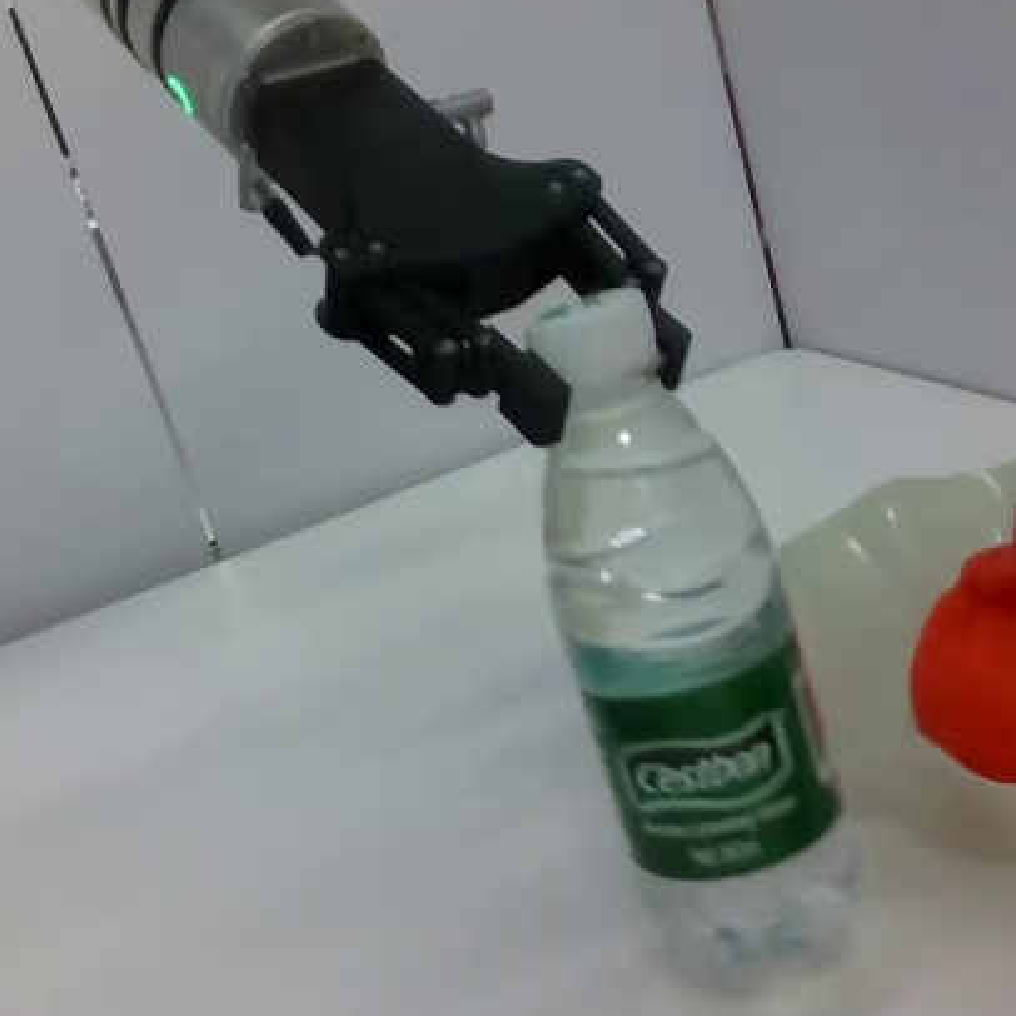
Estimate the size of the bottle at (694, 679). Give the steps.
Physical span ≈ 20.3 cm
Edges: (579, 306), (782, 963)
Apparent span = sqrt((782 - 579)^2 + (963 - 306)^2) = 688 px
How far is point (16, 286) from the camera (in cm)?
88.5
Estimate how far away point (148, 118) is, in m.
0.882
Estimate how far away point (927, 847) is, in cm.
48.1
